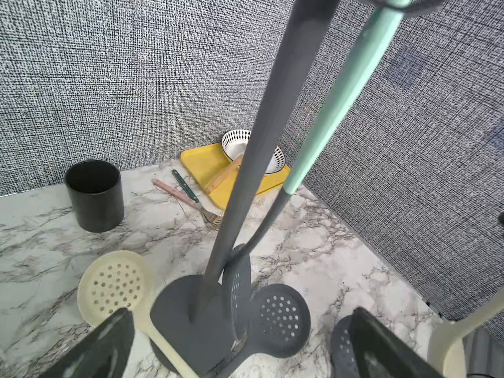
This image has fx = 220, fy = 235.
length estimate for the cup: 12.0 centimetres.
